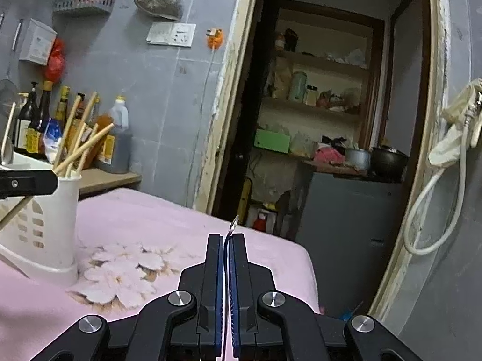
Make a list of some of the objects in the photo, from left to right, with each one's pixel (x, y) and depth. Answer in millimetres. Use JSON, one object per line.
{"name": "red plastic bag", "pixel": [53, 69], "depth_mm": 949}
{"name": "plastic jug", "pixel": [114, 157], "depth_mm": 884}
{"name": "green box", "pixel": [276, 142], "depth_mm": 2002}
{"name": "red plastic bag", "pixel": [327, 154], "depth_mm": 1823}
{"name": "white shower hose", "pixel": [407, 243], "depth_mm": 681}
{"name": "white rubber glove", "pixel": [446, 153], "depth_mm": 633}

